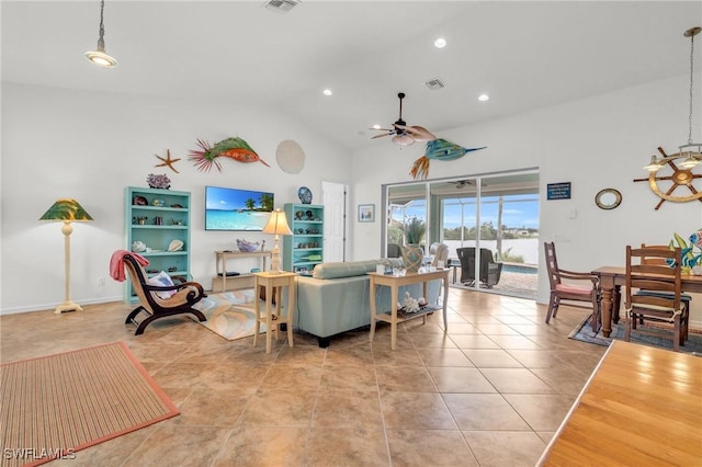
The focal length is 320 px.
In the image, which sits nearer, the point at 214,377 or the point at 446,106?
the point at 214,377

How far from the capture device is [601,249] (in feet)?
15.4

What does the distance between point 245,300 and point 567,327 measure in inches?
177

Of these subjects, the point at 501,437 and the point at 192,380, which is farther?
the point at 192,380

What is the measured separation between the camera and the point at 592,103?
4719 millimetres

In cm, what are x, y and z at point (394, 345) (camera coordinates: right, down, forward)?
(43, 112, 320)

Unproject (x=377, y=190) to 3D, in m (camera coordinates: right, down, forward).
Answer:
(0.64, -1.03, 7.66)

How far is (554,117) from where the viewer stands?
5.08 m

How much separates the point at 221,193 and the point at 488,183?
16.4ft

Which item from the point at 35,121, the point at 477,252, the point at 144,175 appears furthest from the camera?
the point at 477,252

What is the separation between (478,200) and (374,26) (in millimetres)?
3644

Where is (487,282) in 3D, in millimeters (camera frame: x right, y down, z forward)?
(2612, 934, 6164)

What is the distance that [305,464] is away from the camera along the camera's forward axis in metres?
1.65

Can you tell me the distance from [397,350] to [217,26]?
4.05 metres

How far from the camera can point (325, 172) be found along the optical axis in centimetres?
761

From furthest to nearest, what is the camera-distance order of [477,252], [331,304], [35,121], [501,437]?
[477,252] > [35,121] > [331,304] > [501,437]

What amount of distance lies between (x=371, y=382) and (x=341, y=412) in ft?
1.56

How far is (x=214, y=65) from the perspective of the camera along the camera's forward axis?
453cm

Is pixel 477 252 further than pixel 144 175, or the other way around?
pixel 477 252

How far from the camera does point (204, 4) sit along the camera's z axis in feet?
10.8

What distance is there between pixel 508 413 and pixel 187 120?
20.1ft

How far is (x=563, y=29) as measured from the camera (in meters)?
3.63

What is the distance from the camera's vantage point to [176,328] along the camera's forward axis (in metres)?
3.81
